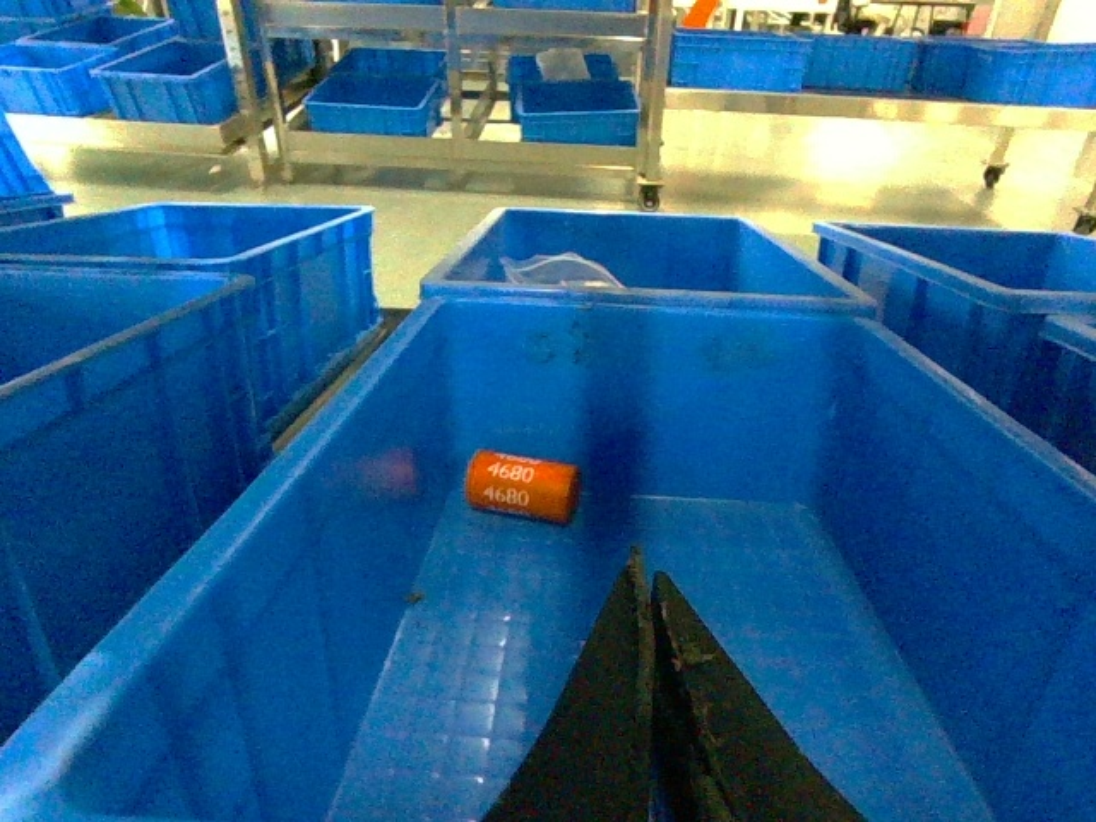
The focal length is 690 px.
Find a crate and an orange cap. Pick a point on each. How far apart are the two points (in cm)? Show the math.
Crate: at (127, 410), depth ≈ 40.1 cm
Orange cap: at (538, 488), depth ≈ 50.2 cm
Gap in the image plane ≈ 24.5 cm
Depth gap = 50.2 - 40.1 = 10.1 cm
Straight-line distance = √(gap in the image plane² + depth gap²) = √(24.5² + 10.1²) = 26.5 cm
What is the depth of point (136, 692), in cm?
16.2
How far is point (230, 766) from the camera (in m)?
0.210
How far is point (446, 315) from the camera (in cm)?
50.4
